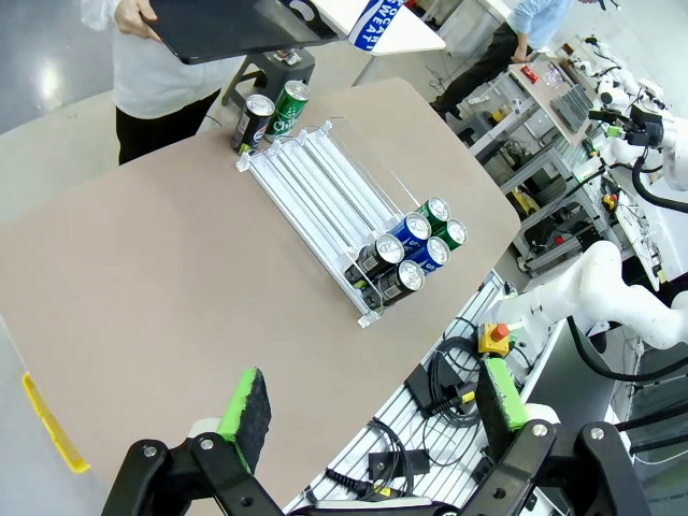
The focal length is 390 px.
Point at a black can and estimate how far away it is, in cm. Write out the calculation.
Position in the image: (404, 280)
Edge pixels: (386, 273), (401, 298)
Size in the image = √((401 − 386)² + (298 − 273)²) = 29 px
Actual size ≈ 4.7 cm
Distance from the camera = focal length × actual size / size in the image = 390 × 4.7 / 29 = 63.2 cm
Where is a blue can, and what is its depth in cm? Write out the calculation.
Position in the image: (433, 255)
Edge pixels: (420, 266), (445, 244)
Size in the image = √((445 − 420)² + (266 − 244)²) = 33 px
Actual size ≈ 5.7 cm
Distance from the camera = focal length × actual size / size in the image = 390 × 5.7 / 33 = 67.4 cm
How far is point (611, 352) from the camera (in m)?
2.872
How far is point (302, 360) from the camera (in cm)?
60.3
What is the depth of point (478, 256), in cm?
92.3
